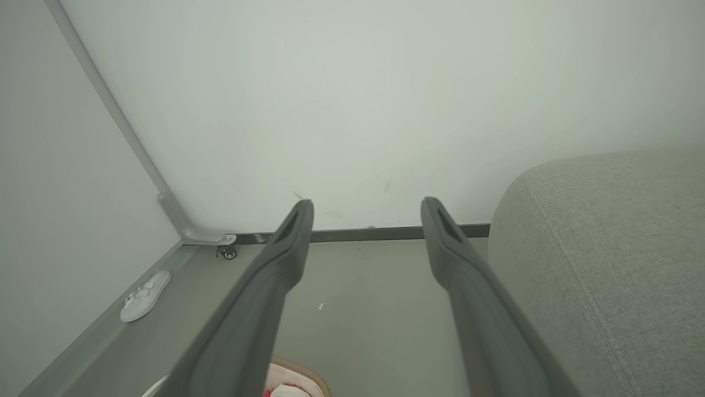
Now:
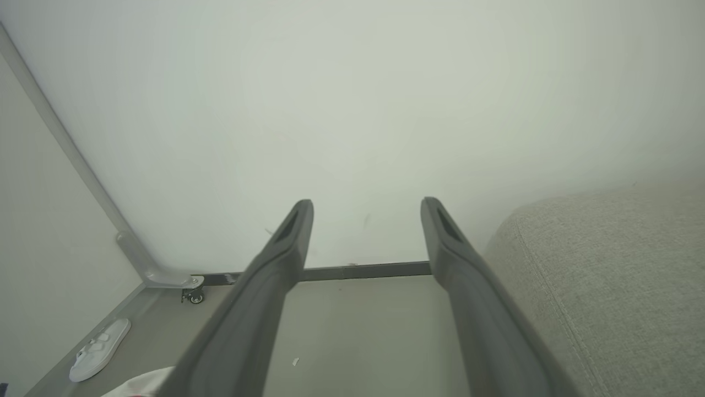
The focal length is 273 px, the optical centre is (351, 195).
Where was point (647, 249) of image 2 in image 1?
[634, 194]
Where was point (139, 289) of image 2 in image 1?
[178, 245]
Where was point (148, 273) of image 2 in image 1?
[186, 232]
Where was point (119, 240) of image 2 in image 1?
[160, 200]
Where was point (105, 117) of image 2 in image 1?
[150, 85]
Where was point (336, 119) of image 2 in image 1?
[363, 88]
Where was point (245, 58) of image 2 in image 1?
[282, 30]
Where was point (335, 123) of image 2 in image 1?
[362, 92]
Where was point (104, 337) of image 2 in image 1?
[149, 285]
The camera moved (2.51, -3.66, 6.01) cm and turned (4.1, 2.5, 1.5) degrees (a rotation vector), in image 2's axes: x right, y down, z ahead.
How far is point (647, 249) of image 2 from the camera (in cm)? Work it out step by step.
Same point in image 1: (634, 194)
Lens distortion: too large to triangulate
Depth: about 23.2 cm
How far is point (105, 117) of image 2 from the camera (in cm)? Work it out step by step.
Same point in image 1: (150, 85)
Lens distortion: too large to triangulate
Depth: about 61.5 cm
